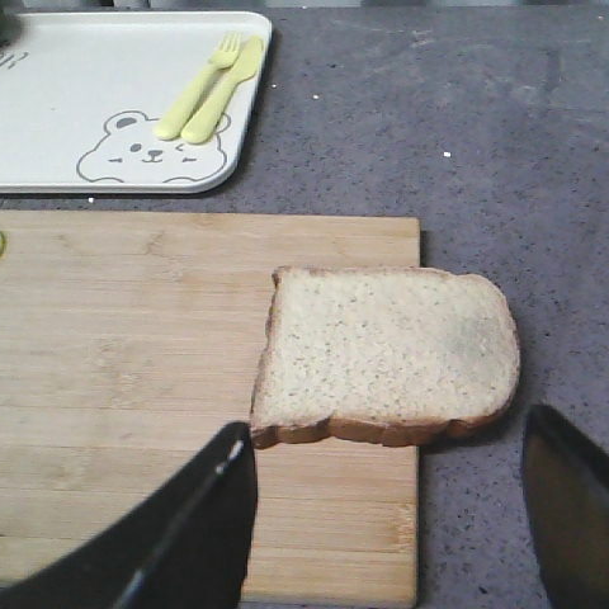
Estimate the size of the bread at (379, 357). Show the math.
Physical size ≈ 13.7 cm
Edge pixels: (261, 357), (519, 357)
Apparent size = 519 − 261 = 258 px
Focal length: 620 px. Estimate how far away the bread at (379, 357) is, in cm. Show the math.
Depth = focal length × physical size ÷ apparent size = 620 × 13.7 ÷ 258 = 32.9 cm
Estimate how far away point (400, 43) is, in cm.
60.9
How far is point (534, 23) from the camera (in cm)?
62.6
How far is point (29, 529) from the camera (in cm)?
29.3
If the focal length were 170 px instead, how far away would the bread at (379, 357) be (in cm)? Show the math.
Depth = focal length × physical size ÷ apparent size = 170 × 13.7 ÷ 258 = 9.0 cm
